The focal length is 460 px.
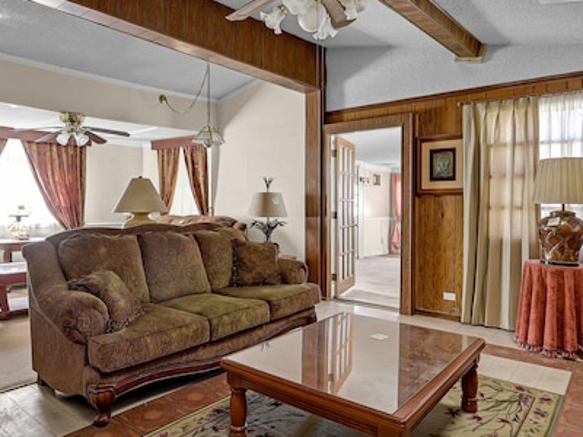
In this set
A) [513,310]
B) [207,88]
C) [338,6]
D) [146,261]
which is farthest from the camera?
[207,88]

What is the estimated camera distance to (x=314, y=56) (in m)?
5.50

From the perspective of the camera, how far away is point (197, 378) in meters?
3.16

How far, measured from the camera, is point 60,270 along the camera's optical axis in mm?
2914

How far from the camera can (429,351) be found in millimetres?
2584

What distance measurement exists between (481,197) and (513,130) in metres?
0.68

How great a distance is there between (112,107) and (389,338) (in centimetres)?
470

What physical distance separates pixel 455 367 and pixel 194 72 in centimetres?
494

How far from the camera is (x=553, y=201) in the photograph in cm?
369

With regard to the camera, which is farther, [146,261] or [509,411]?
[146,261]

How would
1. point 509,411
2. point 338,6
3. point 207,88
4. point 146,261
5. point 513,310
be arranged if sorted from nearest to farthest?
point 338,6 < point 509,411 < point 146,261 < point 513,310 < point 207,88

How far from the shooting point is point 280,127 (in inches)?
245

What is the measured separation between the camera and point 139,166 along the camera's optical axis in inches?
323

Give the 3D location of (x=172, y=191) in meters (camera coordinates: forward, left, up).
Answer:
(7.83, 2.08, 0.47)

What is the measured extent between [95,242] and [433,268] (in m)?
3.48

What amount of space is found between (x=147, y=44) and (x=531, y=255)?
4.41 m

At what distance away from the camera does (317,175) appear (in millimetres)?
5730

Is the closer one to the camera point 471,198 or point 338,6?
point 338,6

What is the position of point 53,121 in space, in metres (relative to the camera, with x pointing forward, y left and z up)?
(5.87, 3.22, 1.31)

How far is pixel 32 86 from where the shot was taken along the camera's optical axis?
489cm

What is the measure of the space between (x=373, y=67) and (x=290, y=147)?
4.75ft

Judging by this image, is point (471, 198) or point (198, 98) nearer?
point (471, 198)

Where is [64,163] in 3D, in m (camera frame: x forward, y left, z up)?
(7.07, 3.66, 0.88)
